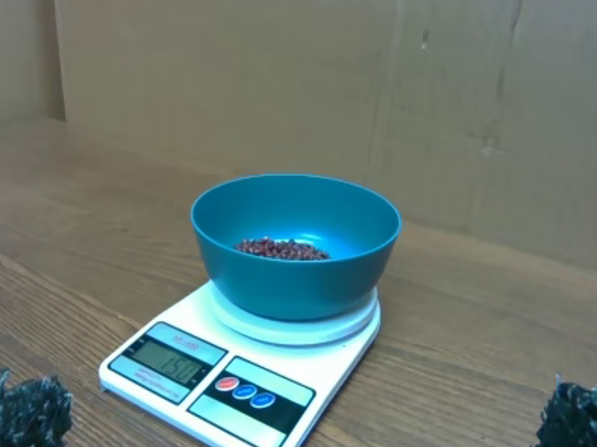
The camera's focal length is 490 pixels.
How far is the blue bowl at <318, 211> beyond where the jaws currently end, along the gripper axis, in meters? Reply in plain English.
Only counting the approach direction, the blue bowl at <318, 211> is forward of the fingertip plane by 0.36 meters.
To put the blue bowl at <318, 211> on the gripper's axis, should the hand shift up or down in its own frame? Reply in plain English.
In the gripper's frame, the vertical direction toward the blue bowl at <318, 211> is down.
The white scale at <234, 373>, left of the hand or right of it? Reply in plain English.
In this image, the white scale at <234, 373> sits on the gripper's left.
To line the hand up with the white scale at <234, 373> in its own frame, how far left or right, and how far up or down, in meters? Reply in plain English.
In the end effector's frame, pointing the fingers straight at the white scale at <234, 373> calls for a shift of 0.05 meters to the left and 0.16 meters down.
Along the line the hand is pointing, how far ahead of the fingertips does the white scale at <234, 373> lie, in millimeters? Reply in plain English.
Only counting the approach direction, the white scale at <234, 373> is forward of the fingertip plane by 197 millimeters.
